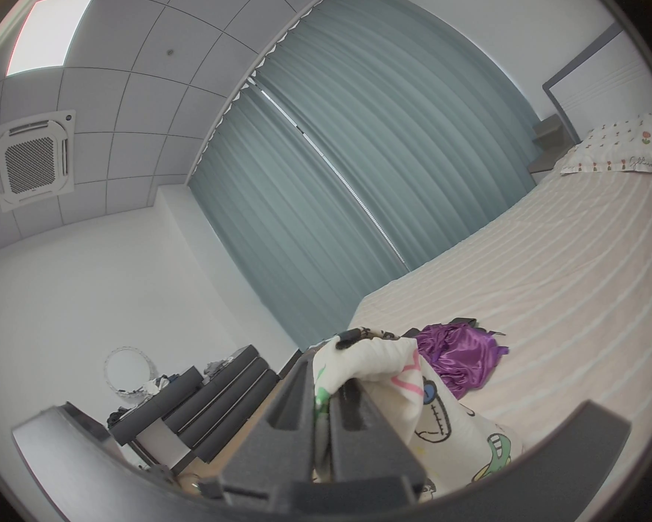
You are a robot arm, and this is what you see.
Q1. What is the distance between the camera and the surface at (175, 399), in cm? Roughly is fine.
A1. 109 cm

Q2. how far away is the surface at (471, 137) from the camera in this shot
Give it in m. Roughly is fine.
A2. 1.04 m

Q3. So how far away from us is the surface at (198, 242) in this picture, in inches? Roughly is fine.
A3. 82 in

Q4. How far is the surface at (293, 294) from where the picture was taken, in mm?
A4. 2128 mm

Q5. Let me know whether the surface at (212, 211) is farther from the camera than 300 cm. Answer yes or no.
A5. No

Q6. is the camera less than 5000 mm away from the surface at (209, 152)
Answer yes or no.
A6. Yes

